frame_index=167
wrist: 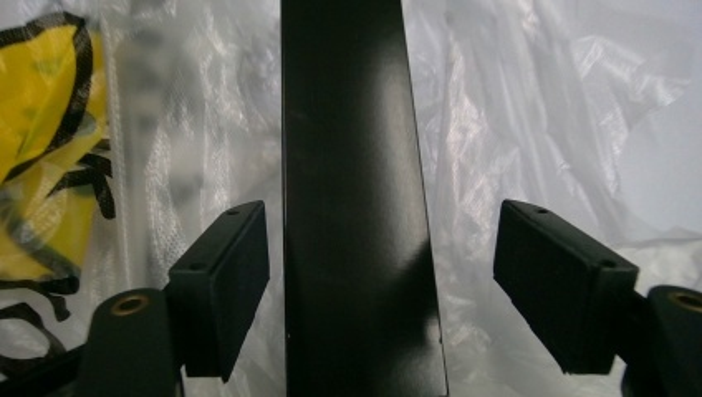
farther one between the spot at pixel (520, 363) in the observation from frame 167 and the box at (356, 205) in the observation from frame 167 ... The spot at pixel (520, 363) in the observation from frame 167.
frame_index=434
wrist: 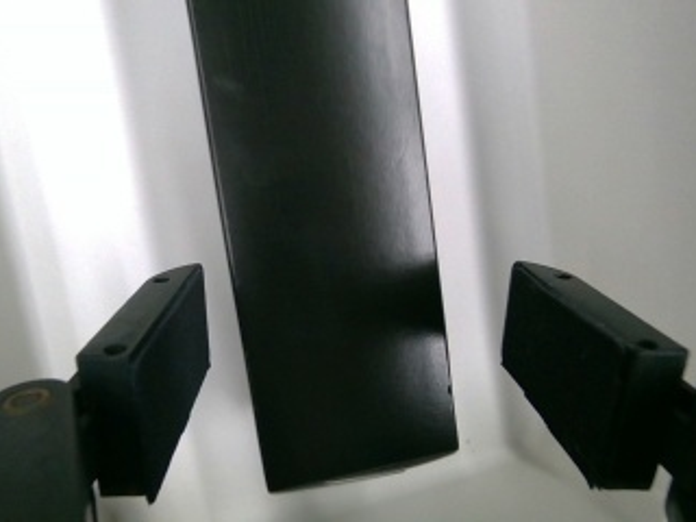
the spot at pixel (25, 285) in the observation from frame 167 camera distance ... 11.1 cm.
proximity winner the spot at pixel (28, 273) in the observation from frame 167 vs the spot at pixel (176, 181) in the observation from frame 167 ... The spot at pixel (28, 273) in the observation from frame 167.
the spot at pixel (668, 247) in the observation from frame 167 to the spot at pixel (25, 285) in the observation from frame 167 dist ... 28.3 cm.
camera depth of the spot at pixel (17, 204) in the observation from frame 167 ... 12.2 cm.
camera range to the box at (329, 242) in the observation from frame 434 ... 10.7 cm.
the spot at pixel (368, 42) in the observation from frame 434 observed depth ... 10.5 cm.
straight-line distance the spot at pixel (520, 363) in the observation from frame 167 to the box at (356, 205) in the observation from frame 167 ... 9.7 cm.
